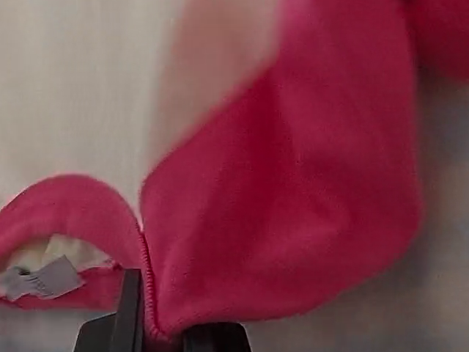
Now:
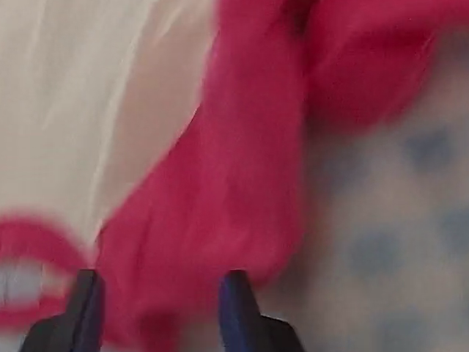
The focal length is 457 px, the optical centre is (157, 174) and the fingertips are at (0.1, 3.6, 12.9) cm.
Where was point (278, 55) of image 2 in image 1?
out of view
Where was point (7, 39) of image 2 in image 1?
[48, 12]
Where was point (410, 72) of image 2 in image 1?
out of view
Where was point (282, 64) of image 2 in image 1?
out of view
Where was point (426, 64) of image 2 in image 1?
out of view
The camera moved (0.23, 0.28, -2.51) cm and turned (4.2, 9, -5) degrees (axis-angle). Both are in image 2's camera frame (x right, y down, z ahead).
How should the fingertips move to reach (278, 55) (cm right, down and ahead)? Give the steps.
Same point in image 1: out of view, so can't triangulate
Depth ≈ 13.0 cm
Right of the camera ≈ 3.6 cm
Down from the camera ≈ -3.6 cm
From the fingertips = (right, down, depth) - fingertips = (3.6, -3.6, 13.0) - (0.1, 3.6, 12.9) = (3.5, -7.2, 0.1) cm
Between the fingers? no
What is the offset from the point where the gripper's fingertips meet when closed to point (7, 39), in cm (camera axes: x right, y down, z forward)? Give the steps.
Same point in image 1: (48, 12)
Lens distortion: too large to triangulate
Depth ≈ 25.8 cm
Right of the camera ≈ -9.1 cm
Down from the camera ≈ -8.2 cm
From the fingertips = (right, down, depth) - fingertips = (-9.1, -8.2, 25.8) - (0.1, 3.6, 12.9) = (-9.2, -11.8, 12.9) cm
Between the fingers? no
